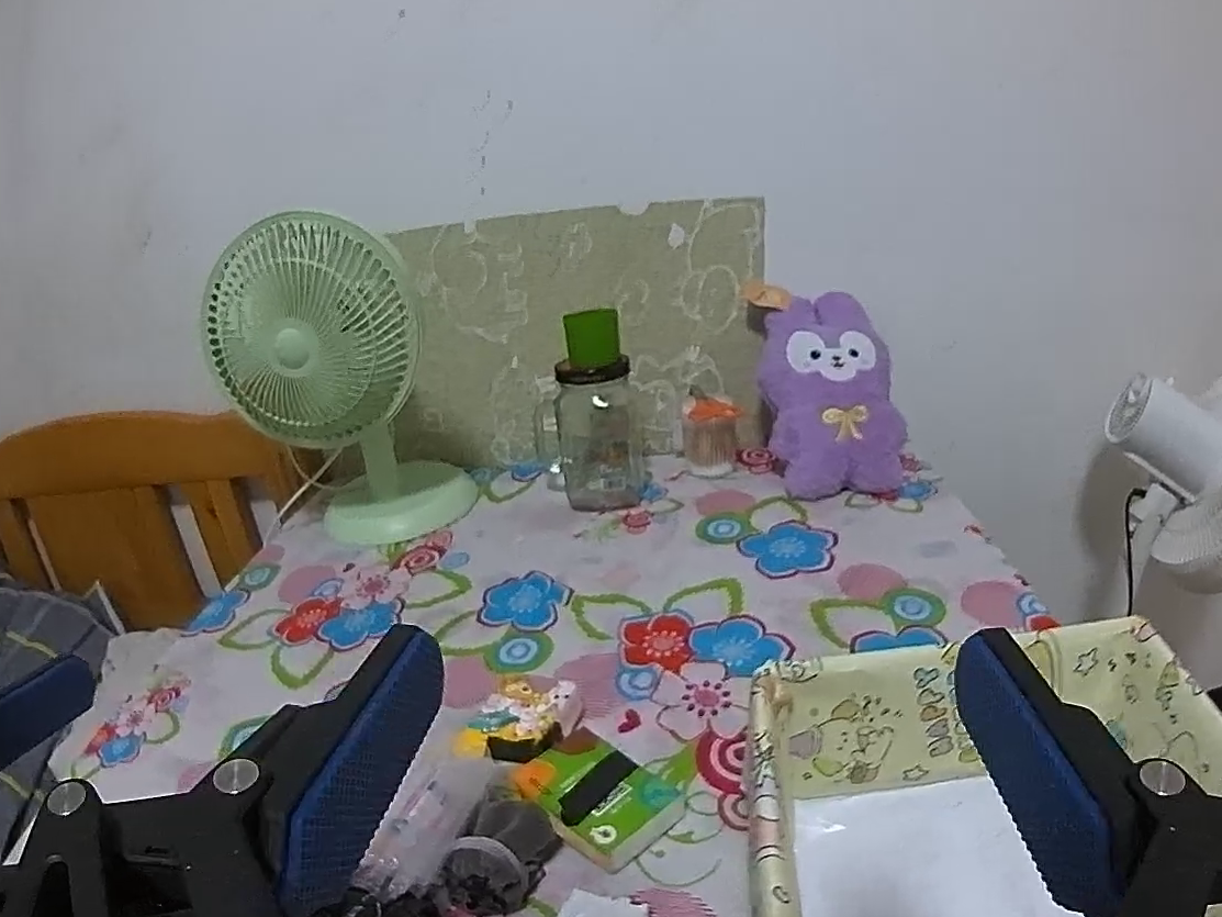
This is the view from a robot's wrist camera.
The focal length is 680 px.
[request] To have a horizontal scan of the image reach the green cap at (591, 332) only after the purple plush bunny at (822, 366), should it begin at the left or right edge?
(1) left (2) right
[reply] 2
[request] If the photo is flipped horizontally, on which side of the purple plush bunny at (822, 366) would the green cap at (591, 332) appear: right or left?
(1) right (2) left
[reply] 1
